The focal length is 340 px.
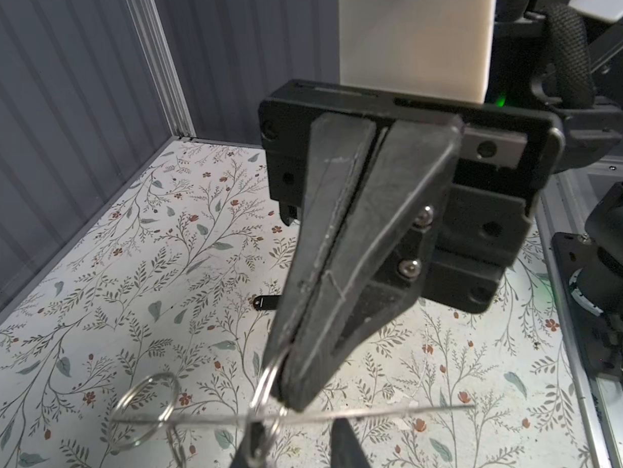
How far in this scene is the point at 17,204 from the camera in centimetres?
49.3

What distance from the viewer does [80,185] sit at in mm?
591

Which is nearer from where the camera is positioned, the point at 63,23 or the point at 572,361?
the point at 572,361

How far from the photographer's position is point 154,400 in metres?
0.372

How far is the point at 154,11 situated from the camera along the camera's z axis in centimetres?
65.6

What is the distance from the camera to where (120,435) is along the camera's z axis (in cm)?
34.9

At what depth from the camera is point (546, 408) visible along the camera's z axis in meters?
0.351

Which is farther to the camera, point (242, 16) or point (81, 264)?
point (242, 16)

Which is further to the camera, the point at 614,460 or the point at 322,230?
the point at 614,460

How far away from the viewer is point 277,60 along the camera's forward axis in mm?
657

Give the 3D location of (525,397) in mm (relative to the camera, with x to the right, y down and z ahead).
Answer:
(219, 157, 359)

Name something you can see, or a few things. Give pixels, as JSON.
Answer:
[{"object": "black tag", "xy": [268, 302]}, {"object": "split ring", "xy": [146, 414]}]

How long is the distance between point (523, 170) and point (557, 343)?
14.70 inches

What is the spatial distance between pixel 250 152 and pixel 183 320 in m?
0.374

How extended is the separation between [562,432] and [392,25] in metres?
0.393

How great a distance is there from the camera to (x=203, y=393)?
37.6cm

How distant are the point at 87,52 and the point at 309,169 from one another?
2.165 feet

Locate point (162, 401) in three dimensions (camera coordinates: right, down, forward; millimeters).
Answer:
(-167, 175, 372)
